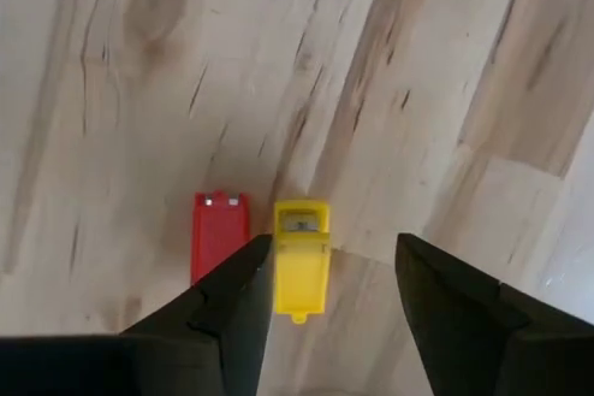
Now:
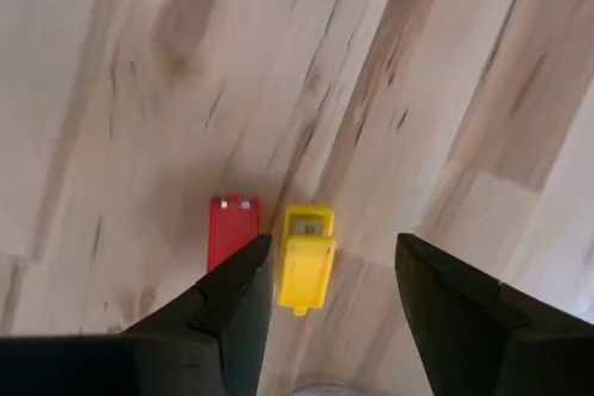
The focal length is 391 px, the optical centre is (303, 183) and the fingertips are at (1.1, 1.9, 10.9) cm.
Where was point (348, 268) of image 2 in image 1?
[350, 268]
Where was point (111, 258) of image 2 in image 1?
[90, 266]
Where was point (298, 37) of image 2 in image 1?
[286, 13]
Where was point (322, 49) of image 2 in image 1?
[313, 24]
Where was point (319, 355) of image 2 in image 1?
[323, 367]
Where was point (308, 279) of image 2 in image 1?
[305, 282]
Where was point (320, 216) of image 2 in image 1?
[314, 211]
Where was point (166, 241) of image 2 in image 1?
[149, 245]
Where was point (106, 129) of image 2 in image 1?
[79, 125]
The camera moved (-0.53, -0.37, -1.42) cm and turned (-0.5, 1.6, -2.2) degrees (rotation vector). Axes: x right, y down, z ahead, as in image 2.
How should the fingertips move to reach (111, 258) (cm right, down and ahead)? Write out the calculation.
In image 1: (90, 266)
Lens distortion: small
Without the rotation = (90, 266) rotated by (0.5, -1.6, 2.2) degrees = (73, 255)
Disparity in x = 73 - 111 = -38 px
Pixels from centre = 73 - 303 = -230 px
Depth = (focal length × move right - pixels from centre × move ahead) / disparity = (391 × (-0.53) - (-230) × (-1.42)) / (-38) = (-207.23 - 326.6) / (-38) = -533.83 / (-38) = 14.0 cm
Right of the camera = (x - centre x) × depth / focal length = (111 - 303) × 14.0 / 391 = -6.9 cm
Down from the camera = (y - centre y) × depth / focal length = (258 - 183) × 14.0 / 391 = 2.7 cm
From the fingertips = (right, down, depth) - fingertips = (-6.9, 2.7, 14.0) - (1.1, 1.9, 10.9) = (-8.0, 0.8, 3.1) cm
Between the fingers? no
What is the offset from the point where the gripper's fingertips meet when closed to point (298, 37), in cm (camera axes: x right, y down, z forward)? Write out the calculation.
In image 1: (286, 13)
Lens distortion: small
Without the rotation = (286, 13) rotated by (0.5, -1.6, 2.2) degrees = (282, 8)
Disparity in y = 8 - 37 = -29 px
Pixels from centre = 8 - 183 = -175 px
Depth = (focal length × move down - pixels from centre × move ahead) / disparity = (391 × (-0.37) - (-175) × (-1.42)) / (-29) = (-144.67 - 248.5) / (-29) = -393.17 / (-29) = 13.6 cm
Right of the camera = (x - centre x) × depth / focal length = (298 - 303) × 13.6 / 391 = -0.2 cm
Down from the camera = (y - centre y) × depth / focal length = (37 - 183) × 13.6 / 391 = -5.1 cm
From the fingertips = (right, down, depth) - fingertips = (-0.2, -5.1, 13.6) - (1.1, 1.9, 10.9) = (-1.3, -7.0, 2.7) cm
Between the fingers? no
